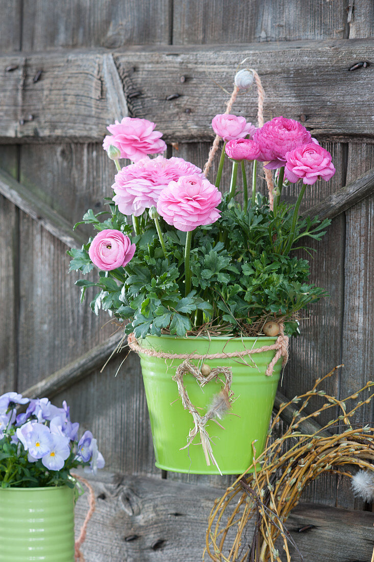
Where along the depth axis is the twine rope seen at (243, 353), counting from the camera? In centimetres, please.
around 81.5 cm
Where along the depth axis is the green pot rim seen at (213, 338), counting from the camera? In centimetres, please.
around 81.5 cm
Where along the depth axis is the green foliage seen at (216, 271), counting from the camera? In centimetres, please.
around 81.6 cm
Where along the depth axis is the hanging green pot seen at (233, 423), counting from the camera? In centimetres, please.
around 83.0 cm
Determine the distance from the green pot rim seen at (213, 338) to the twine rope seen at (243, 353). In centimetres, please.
around 3.3 cm
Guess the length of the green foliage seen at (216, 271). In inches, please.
around 9.3 in
